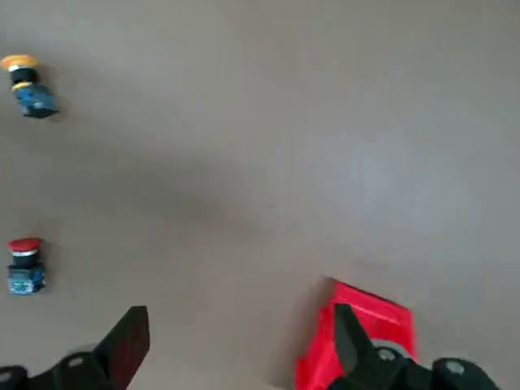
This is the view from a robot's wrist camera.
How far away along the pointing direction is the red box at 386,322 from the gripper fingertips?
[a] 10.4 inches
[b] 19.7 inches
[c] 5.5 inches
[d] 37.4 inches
a

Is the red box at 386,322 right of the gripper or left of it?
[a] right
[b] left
a

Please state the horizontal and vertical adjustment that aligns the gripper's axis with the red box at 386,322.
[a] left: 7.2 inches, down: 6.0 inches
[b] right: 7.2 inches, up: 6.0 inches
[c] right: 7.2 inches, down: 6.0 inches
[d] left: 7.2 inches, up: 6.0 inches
c

